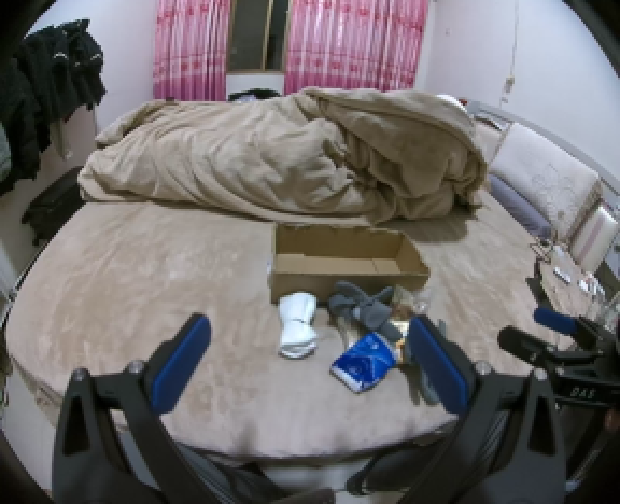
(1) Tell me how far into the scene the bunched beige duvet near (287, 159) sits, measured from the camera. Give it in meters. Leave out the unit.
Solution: 0.462
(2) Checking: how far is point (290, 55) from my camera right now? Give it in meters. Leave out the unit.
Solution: 1.907
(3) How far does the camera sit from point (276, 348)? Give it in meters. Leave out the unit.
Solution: 0.301
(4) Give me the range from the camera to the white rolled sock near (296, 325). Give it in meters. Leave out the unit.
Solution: 0.297
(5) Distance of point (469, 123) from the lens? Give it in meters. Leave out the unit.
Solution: 0.359
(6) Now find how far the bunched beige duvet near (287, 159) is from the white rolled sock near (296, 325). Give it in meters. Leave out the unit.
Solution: 0.330
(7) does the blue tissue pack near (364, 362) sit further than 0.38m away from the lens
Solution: no
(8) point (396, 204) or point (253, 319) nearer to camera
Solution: point (253, 319)
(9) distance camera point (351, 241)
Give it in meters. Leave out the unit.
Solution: 0.438
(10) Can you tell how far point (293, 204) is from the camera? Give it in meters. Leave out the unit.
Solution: 0.518
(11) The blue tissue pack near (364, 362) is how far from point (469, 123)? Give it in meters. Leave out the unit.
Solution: 0.492
